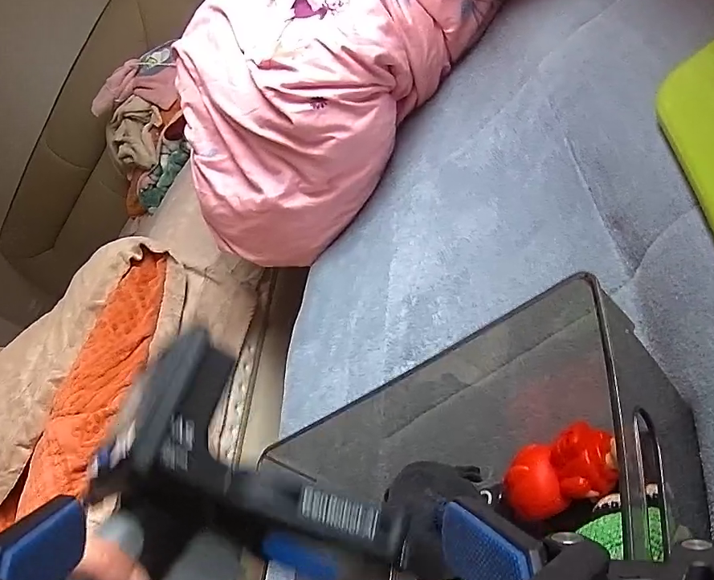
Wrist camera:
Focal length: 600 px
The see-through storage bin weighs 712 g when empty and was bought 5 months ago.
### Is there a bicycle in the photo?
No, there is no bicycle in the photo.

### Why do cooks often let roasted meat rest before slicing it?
Resting helps the meat hold on to more of its juices when it is cut.

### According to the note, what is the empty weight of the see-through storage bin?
712 g

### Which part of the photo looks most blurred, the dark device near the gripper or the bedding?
The dark device near the gripper looks the most blurred.

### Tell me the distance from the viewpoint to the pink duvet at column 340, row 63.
74.1 centimetres

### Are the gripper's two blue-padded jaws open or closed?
Open

